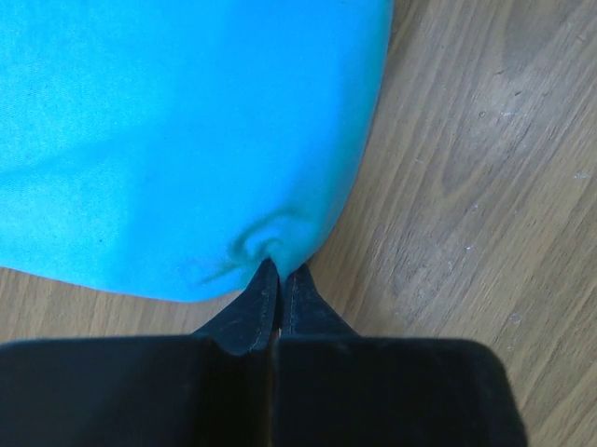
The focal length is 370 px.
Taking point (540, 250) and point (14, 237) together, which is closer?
point (540, 250)

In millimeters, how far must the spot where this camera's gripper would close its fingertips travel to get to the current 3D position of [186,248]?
45

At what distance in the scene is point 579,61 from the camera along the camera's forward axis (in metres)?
0.123

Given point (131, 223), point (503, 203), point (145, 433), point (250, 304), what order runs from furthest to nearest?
1. point (131, 223)
2. point (503, 203)
3. point (250, 304)
4. point (145, 433)

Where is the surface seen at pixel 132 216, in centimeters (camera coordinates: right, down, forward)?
(-7.2, -0.5, 15.6)

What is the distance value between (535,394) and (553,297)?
0.140 ft

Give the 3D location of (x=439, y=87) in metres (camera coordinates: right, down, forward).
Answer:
(0.050, -0.051, 0.131)

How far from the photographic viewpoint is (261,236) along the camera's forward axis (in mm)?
151

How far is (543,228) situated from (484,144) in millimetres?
39

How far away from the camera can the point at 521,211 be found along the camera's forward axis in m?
0.136

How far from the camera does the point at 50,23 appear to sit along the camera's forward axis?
0.468ft

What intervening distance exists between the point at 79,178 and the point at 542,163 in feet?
0.605

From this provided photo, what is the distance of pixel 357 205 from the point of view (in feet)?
0.474

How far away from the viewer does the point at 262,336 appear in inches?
2.94

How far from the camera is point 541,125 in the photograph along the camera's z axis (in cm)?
12.9

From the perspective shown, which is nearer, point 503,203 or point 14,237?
point 503,203

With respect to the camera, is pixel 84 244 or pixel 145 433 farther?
pixel 84 244

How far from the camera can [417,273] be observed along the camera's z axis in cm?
14.6

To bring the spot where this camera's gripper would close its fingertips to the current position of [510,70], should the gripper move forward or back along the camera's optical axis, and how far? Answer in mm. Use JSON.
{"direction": "back", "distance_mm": 23}

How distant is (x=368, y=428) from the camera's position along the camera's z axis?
2.9 centimetres

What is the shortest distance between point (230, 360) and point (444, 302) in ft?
0.408

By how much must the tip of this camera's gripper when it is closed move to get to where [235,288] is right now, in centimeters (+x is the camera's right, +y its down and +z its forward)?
(-2.2, 0.9, 0.8)

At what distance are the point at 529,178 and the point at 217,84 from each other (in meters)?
0.122

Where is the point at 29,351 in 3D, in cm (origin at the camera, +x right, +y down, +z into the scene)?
(-2.5, 1.1, 3.3)

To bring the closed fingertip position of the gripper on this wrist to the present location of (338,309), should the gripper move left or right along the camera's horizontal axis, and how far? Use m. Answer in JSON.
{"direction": "right", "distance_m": 0.021}

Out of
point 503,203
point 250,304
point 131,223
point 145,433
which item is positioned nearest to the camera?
point 145,433

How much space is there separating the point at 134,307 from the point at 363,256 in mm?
108
